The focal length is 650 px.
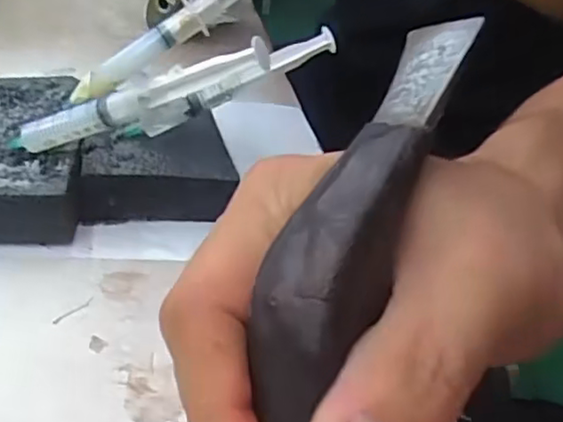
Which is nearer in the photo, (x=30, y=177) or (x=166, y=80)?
(x=166, y=80)

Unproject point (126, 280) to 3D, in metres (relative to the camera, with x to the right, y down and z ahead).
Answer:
(-0.080, 0.036, 0.328)

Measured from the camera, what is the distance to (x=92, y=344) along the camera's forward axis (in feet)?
0.967

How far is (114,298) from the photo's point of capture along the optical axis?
1.041 feet

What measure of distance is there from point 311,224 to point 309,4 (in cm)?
79.9

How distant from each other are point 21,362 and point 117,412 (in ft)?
0.168

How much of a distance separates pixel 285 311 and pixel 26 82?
326mm

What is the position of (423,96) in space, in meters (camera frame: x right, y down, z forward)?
(0.037, -0.031, 0.177)

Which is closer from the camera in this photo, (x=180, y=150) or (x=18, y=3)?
(x=180, y=150)

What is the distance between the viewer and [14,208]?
319mm

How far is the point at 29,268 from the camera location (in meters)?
0.324

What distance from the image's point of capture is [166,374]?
288 mm

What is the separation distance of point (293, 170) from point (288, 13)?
2.502ft

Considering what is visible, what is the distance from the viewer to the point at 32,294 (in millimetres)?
312

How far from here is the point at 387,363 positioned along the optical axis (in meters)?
0.135

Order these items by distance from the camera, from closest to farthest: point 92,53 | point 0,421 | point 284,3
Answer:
1. point 0,421
2. point 92,53
3. point 284,3

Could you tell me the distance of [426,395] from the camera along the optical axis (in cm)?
13.2

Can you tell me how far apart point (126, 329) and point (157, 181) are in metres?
0.085

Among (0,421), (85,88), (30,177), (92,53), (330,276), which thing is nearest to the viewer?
(330,276)

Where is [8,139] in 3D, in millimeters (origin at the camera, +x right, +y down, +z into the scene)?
(-158, -42, 358)

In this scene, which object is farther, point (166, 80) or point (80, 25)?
point (80, 25)

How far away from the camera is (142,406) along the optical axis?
27.5 centimetres

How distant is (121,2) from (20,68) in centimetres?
15.4
